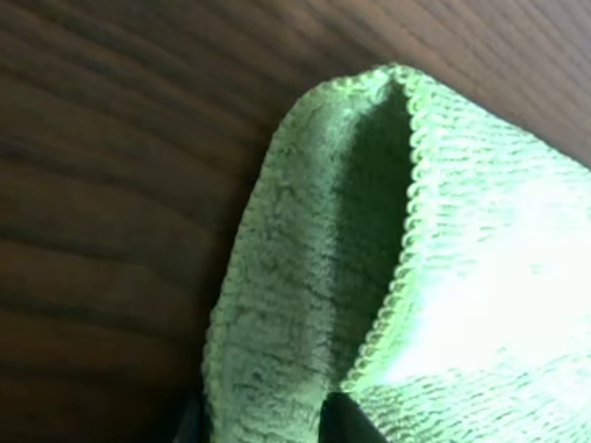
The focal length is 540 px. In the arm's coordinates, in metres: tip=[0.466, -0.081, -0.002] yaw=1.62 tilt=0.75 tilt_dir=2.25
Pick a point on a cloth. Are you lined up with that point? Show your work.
Cloth: at (513, 312)
Going straight down, the gripper lands at: (245, 418)
Error right in the picture ≈ 0.074 m
Error up in the picture ≈ 0.013 m
Picture right, in the arm's axes = (cos(yaw), sin(yaw)) = (cos(1.62), sin(1.62)) = (-0.049, 0.999)
Picture up, in the arm's axes = (-sin(yaw), cos(yaw)) = (-0.999, -0.049)
Move = error right * picture right + error up * picture up = 0.074 * (-0.049, 0.999) + 0.013 * (-0.999, -0.049) = (-0.017, 0.073) m
Target = tip + move = (0.466, -0.081) + (-0.017, 0.073) = (0.449, -0.008) m
Distance to move = sqrt((-0.017)^2 + 0.073^2) = 0.075 m
Lined up (within 0.02 m)? 0.075 >= 0.02, so no
